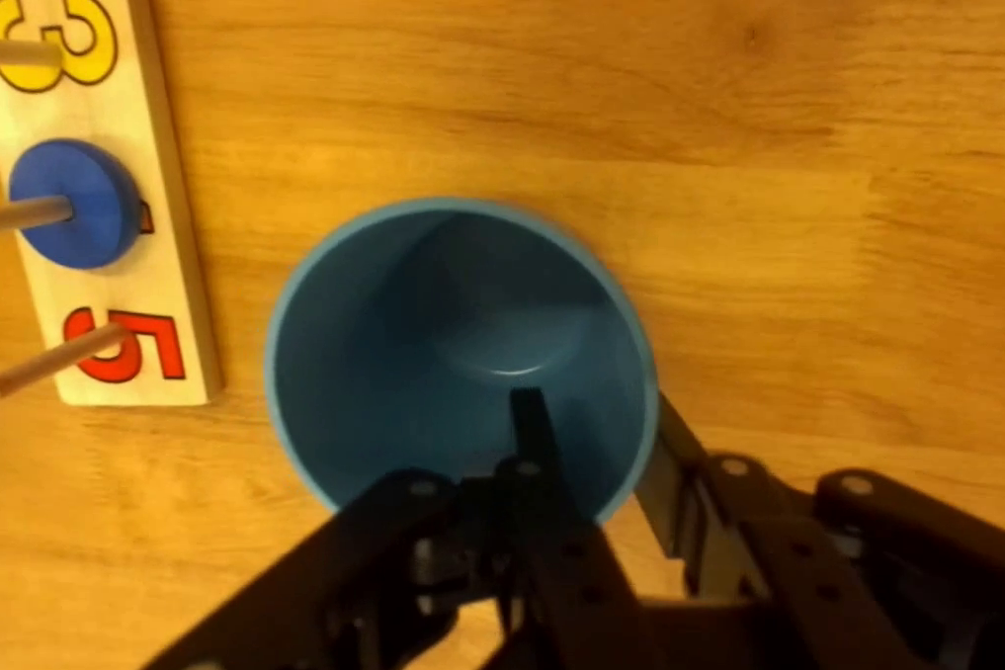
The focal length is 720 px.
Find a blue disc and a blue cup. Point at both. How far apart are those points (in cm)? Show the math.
Blue disc: at (66, 169), depth ≈ 20.8 cm
Blue cup: at (449, 304), depth ≈ 21.7 cm
Gap in the image plane ≈ 11.6 cm
Depth gap = 21.7 − 20.8 = 0.9 cm
Total distance = √(gap in the image plane² + depth gap²) = √(11.6² + 0.9²) = 11.6 cm
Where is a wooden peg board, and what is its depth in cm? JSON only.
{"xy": [93, 100], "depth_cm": 21.0}
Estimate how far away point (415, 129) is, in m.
0.21
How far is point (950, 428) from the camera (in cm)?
21.4
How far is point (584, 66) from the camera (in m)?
0.20
